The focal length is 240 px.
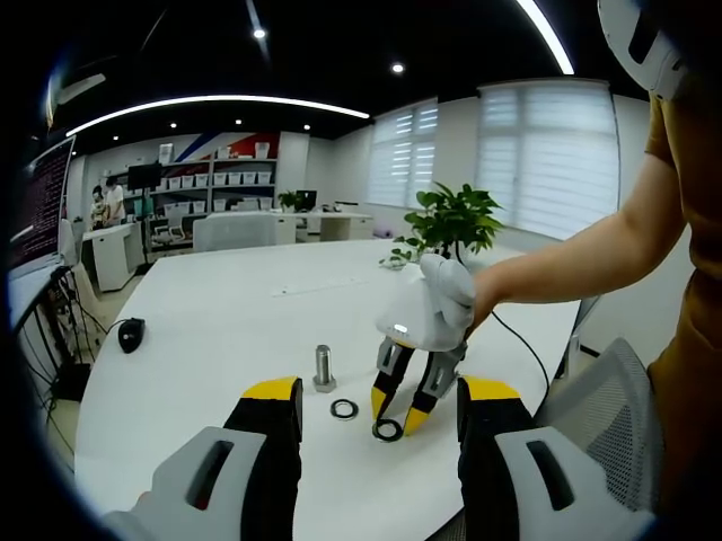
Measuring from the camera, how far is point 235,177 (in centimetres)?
328.9

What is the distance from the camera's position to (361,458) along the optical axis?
0.664 ft

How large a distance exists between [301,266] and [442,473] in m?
0.760

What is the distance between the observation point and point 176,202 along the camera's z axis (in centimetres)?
263.9

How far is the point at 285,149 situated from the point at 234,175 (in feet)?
3.909

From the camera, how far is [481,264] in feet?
3.489

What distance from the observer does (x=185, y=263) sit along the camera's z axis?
0.713 meters

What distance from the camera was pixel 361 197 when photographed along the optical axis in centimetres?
417.7

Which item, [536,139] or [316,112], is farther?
[316,112]

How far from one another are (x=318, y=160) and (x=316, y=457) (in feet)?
17.285

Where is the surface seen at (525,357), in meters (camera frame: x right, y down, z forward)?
(0.308, 0.164, 0.396)

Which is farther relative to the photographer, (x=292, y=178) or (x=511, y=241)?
(x=292, y=178)

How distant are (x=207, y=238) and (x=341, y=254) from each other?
63.7 cm

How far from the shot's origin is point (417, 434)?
9.44 inches

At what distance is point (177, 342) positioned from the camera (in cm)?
31.3

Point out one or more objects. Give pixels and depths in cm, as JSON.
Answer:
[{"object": "potted green plant", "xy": [451, 220], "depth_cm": 87.9}]

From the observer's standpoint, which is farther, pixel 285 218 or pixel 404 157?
pixel 404 157

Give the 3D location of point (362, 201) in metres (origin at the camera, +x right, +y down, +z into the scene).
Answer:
(-0.209, -1.379, 4.139)
